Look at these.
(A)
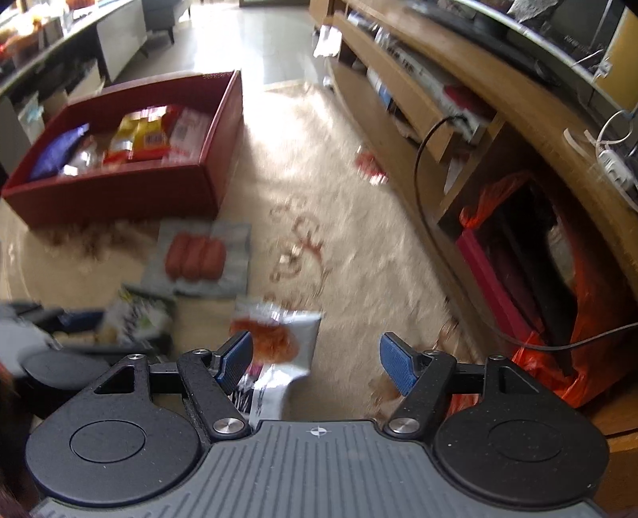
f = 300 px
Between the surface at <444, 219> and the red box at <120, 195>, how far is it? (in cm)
approximately 44 centimeters

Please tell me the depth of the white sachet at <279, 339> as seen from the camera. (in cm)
approximately 19 centimeters

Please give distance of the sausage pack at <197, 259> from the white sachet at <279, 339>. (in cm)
approximately 9 centimeters

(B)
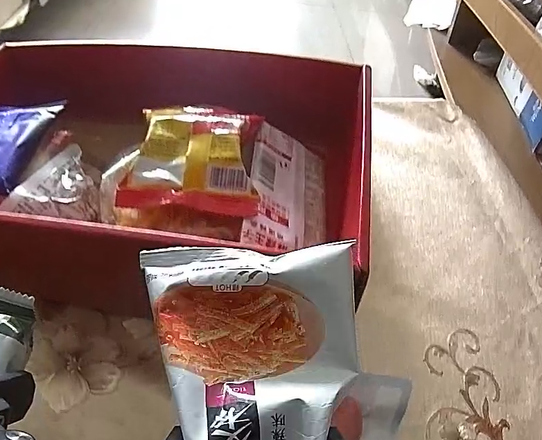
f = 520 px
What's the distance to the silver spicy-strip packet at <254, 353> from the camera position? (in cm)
approximately 13 centimeters

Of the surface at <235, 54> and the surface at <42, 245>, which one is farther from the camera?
the surface at <235, 54>

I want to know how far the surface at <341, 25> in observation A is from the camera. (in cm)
approximately 59 centimeters

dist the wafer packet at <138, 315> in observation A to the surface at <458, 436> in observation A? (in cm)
approximately 21 centimeters

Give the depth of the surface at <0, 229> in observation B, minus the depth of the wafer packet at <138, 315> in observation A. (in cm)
3 centimeters

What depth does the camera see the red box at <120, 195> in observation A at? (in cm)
approximately 21 centimeters

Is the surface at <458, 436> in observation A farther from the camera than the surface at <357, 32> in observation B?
no

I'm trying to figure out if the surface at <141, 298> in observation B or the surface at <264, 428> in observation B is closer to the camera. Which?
the surface at <264, 428> in observation B

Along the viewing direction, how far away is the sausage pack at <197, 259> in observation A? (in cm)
approximately 22 centimeters

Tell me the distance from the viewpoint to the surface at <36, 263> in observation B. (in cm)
approximately 24 centimeters

